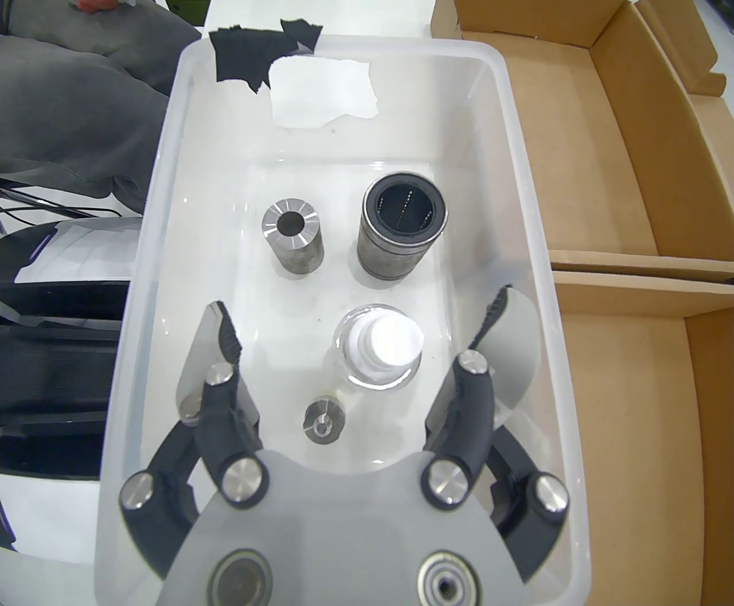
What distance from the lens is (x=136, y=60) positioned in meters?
0.387

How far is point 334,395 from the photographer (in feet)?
0.667

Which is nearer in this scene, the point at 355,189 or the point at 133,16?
the point at 355,189

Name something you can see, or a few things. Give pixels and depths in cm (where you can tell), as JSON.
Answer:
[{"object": "small clear bottle", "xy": [380, 346]}, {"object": "linear bearing", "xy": [401, 228]}, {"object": "steel bushing", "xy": [292, 234], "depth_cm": 18.6}, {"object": "white paper label", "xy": [320, 95], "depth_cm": 19.0}]

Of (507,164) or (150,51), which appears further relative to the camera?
(150,51)

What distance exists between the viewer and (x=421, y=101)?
0.195 meters

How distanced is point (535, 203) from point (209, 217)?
0.209m

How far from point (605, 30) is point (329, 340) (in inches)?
18.55

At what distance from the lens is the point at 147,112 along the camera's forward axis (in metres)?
0.346

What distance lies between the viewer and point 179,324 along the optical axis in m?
0.153

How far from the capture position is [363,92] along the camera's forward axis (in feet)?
0.617

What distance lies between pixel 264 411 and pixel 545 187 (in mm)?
313

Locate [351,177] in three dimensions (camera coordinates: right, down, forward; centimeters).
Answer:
(-0.7, -10.5, 24.8)

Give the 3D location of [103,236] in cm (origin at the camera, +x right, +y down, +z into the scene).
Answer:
(-45.4, -10.0, 46.7)

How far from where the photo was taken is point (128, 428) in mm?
106

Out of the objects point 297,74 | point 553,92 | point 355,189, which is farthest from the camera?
point 553,92

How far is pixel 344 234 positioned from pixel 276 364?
118 mm

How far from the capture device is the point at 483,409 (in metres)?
0.075
